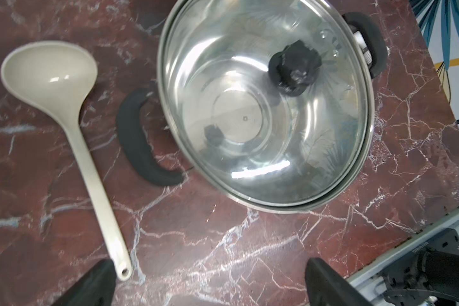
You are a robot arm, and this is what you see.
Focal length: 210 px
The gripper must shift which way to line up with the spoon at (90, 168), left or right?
left
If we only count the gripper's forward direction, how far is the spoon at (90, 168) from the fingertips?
0.163 metres
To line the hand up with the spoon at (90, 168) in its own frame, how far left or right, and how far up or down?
left: 0.148 metres; down: 0.055 metres
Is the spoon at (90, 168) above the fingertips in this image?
yes
